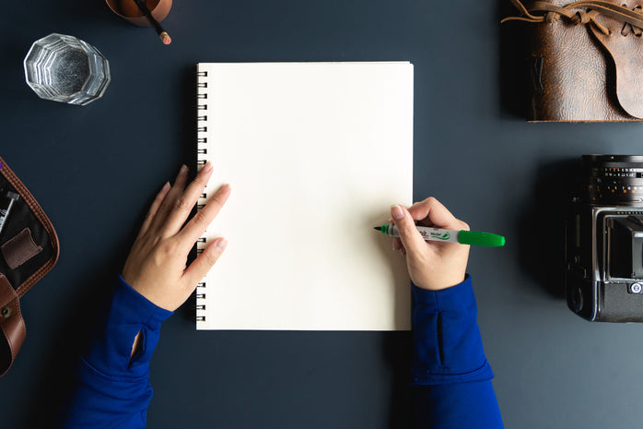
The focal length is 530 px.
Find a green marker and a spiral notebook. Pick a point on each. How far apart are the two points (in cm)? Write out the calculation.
Green marker: pixel (450, 235), depth ~ 53.2 cm
Spiral notebook: pixel (307, 193), depth ~ 59.2 cm
Gap across the image ~ 14.8 cm
Depth gap = 59.2 - 53.2 = 6.0 cm
Straight-line distance = sqrt(gap across the image**2 + depth gap**2) = sqrt(14.8**2 + 6.0**2) = 16.0 cm
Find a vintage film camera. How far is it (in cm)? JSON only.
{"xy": [623, 244], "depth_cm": 51.1}
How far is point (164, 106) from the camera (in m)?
0.602
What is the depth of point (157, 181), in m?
0.603
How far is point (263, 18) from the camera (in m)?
0.598
